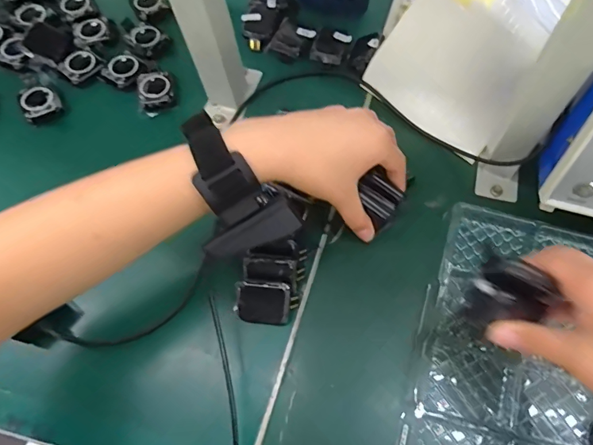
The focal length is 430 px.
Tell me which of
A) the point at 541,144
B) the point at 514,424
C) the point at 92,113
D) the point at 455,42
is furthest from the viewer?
the point at 92,113

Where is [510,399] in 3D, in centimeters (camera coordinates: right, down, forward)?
(17.0, 14.0, 31.4)

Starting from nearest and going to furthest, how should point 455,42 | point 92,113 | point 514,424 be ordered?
1. point 514,424
2. point 455,42
3. point 92,113

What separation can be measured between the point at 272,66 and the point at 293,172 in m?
0.22

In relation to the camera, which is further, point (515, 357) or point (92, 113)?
point (92, 113)

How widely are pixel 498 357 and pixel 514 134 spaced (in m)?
0.18

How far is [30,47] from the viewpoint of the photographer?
487mm

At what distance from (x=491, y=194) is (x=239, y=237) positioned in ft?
0.79

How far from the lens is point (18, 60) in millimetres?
490

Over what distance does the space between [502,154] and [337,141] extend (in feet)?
0.54

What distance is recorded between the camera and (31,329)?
1.204 feet

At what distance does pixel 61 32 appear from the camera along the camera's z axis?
0.50 meters

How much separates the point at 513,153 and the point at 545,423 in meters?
0.22

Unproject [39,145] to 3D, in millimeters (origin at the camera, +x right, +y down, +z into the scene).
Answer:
(-253, -77, 478)

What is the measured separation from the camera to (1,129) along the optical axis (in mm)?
469

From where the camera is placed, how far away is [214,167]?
0.28 meters

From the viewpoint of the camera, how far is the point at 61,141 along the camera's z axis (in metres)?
0.48

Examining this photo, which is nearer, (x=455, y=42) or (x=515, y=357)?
(x=515, y=357)

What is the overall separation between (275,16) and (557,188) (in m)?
0.34

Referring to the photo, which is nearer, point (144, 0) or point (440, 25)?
point (440, 25)

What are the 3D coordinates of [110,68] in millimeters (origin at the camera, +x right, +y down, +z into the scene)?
(-185, -157, 476)

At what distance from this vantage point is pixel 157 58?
0.48 meters

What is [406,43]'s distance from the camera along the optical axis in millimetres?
427
